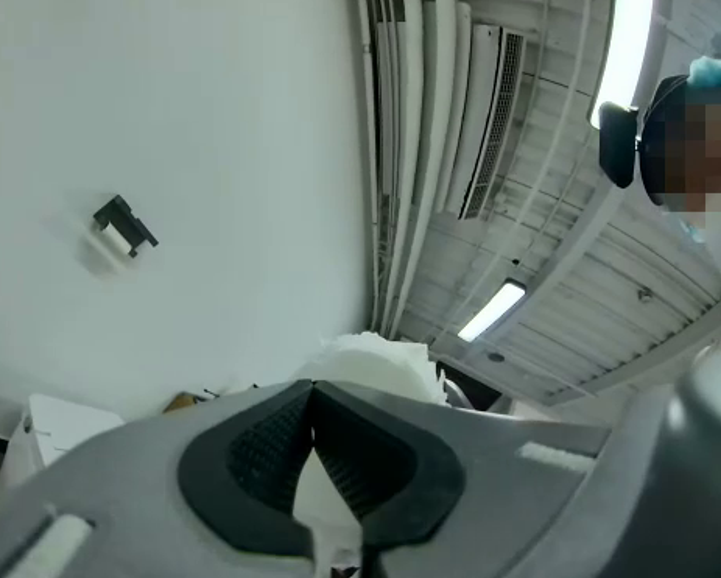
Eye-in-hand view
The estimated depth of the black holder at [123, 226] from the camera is 0.52 m.
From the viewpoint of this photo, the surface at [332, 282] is 2.26 m away.
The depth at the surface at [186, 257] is 0.81 m.
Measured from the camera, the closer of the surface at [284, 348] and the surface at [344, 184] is the surface at [344, 184].
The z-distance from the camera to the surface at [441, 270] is 3.01 m.
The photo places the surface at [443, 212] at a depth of 2.37 m.
